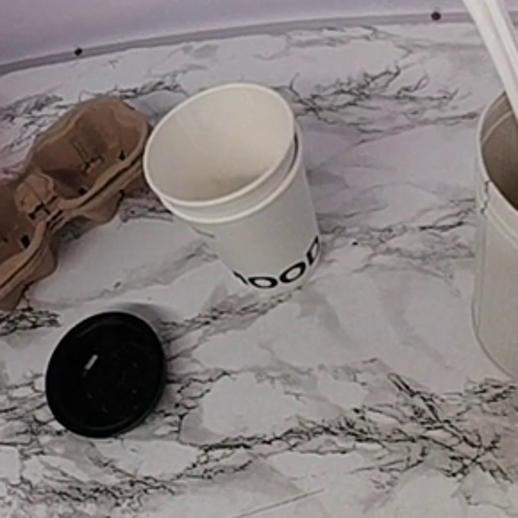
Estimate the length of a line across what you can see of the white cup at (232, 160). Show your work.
Real size ≈ 12.8 cm
Edges: (178, 106), (320, 247)
Size in the image = √((320 − 178)² + (247 − 106)²) = 200 px
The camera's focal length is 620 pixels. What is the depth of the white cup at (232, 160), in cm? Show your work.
Depth = focal length × real size ÷ size in the image = 620 × 12.8 ÷ 200 = 39.7 cm
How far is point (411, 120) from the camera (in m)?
0.462
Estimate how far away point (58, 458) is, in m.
0.406
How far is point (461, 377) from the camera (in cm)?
34.9
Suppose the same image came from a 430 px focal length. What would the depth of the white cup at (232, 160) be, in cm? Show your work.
Depth = focal length × real size ÷ size in the image = 430 × 12.8 ÷ 200 = 27.5 cm
